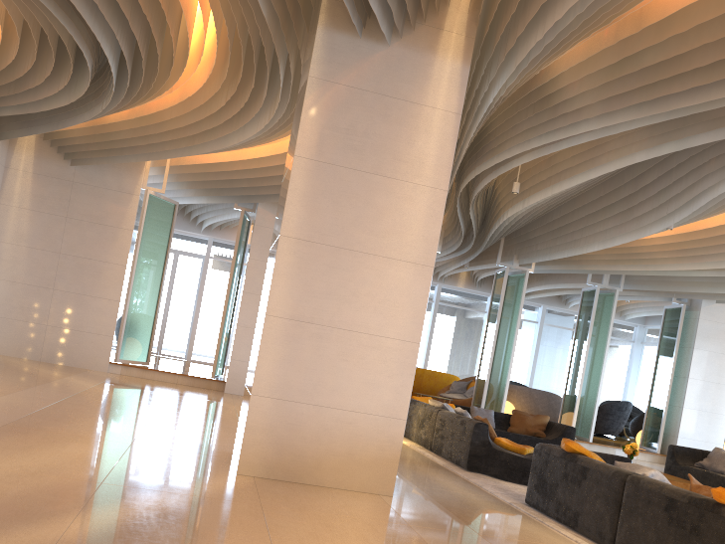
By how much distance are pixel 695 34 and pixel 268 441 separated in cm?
445

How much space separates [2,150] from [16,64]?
172 inches

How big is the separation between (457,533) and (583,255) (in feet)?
38.4

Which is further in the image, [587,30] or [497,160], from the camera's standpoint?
[497,160]

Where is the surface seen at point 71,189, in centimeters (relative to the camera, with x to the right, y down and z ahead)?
(-515, -143, 1630)

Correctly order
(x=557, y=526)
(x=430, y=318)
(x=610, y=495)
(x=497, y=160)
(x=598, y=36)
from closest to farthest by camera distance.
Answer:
(x=610, y=495), (x=557, y=526), (x=598, y=36), (x=497, y=160), (x=430, y=318)

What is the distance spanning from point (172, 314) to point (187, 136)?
11322 mm

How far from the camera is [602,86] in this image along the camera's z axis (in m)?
7.87

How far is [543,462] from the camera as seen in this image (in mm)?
7453

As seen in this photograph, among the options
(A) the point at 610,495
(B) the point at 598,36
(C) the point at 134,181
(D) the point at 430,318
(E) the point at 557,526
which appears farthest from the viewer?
(D) the point at 430,318

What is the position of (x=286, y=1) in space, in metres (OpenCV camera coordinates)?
(-0.57, -2.08, 7.17)

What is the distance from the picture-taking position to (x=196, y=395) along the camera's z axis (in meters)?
14.4

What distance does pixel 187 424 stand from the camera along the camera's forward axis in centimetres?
977

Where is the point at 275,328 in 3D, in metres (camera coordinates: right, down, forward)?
(-0.67, 0.44, 6.88)

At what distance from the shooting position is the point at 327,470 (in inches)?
270

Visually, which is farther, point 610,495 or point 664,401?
point 664,401

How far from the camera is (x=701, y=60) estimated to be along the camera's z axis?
6.68 metres

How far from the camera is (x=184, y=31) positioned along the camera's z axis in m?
11.2

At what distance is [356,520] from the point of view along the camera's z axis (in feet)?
18.5

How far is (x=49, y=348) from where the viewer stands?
16.0 meters

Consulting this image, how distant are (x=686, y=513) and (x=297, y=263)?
135 inches

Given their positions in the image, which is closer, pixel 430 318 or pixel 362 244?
pixel 362 244

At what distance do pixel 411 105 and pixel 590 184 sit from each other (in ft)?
18.1
